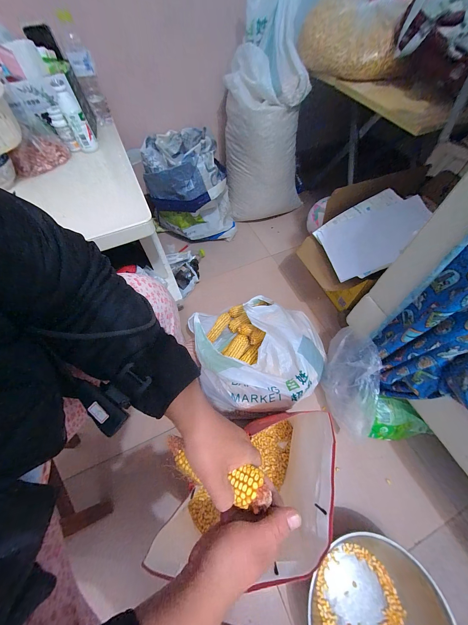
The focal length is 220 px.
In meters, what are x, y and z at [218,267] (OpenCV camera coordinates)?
(-0.071, -0.208, 1.026)

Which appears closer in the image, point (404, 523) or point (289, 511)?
point (289, 511)

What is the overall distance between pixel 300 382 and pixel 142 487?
0.53m

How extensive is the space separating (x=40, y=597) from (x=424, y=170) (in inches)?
50.83

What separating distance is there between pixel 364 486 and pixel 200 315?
2.259 feet

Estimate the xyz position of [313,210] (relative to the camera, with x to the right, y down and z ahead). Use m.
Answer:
(0.353, -0.448, 0.986)

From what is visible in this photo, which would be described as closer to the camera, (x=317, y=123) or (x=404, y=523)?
(x=404, y=523)

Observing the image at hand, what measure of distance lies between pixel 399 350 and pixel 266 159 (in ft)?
2.63

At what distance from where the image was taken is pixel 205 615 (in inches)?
7.75

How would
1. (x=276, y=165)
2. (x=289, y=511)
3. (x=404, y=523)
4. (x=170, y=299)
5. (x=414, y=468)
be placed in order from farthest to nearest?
1. (x=276, y=165)
2. (x=414, y=468)
3. (x=404, y=523)
4. (x=170, y=299)
5. (x=289, y=511)

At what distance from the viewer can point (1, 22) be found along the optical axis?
2.093ft

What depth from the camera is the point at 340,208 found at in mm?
852

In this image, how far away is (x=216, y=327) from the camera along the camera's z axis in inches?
31.73

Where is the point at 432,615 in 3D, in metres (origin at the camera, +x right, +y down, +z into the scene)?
(0.425, 0.647, 0.479)

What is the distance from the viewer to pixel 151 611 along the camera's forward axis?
0.20 metres

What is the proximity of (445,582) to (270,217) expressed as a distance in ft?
4.37

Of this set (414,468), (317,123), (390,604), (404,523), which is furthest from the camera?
(317,123)

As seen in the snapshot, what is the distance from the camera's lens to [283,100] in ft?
2.40

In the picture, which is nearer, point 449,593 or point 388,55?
point 449,593

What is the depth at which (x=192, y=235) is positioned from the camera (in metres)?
1.02

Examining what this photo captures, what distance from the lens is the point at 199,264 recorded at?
1023 millimetres

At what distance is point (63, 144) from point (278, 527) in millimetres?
996

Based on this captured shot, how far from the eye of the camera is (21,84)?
0.60 meters
